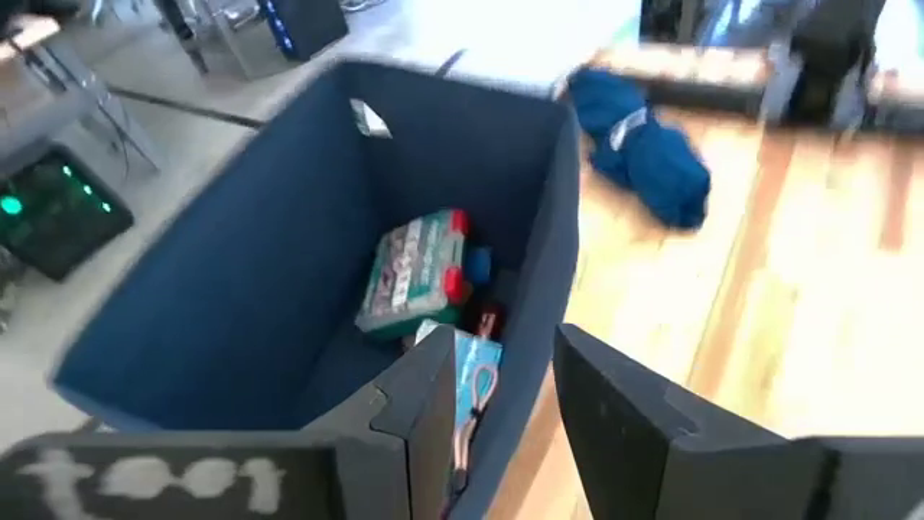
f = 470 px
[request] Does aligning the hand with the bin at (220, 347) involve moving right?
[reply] no
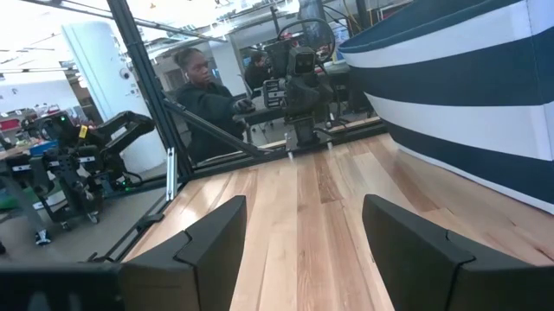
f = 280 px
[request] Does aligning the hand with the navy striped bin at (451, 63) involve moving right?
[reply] yes
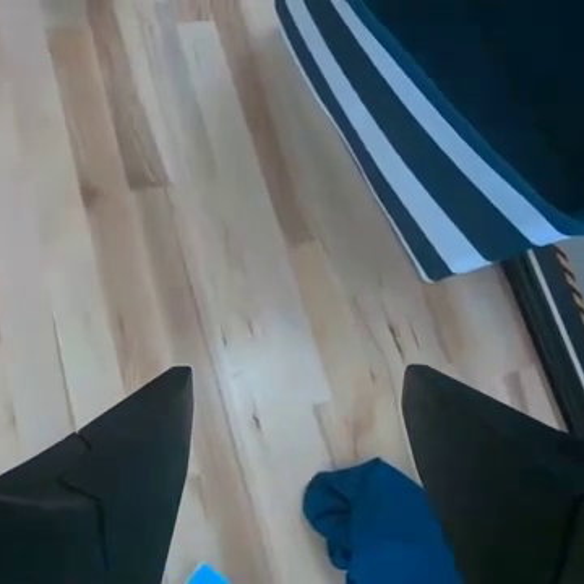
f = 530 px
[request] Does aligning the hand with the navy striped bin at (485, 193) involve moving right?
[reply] yes
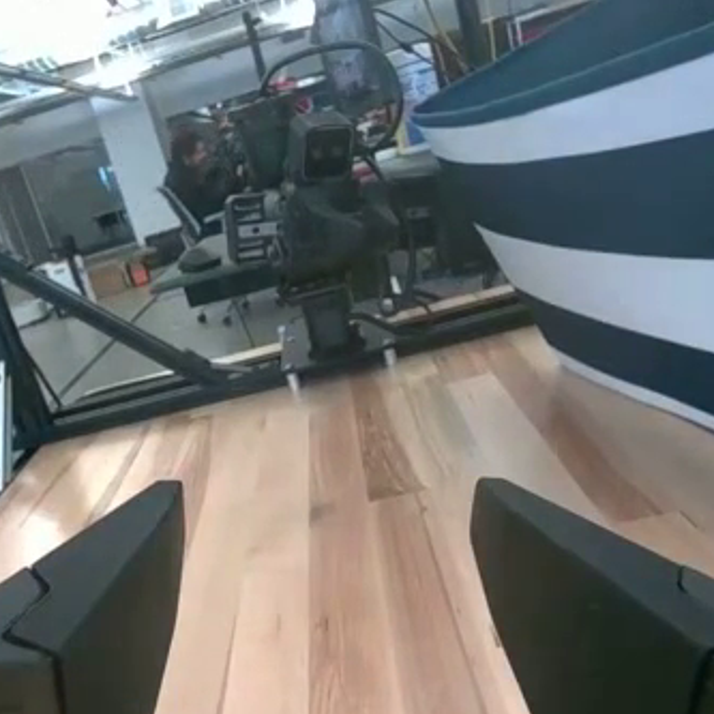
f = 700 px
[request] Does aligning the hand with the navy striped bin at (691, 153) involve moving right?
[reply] yes
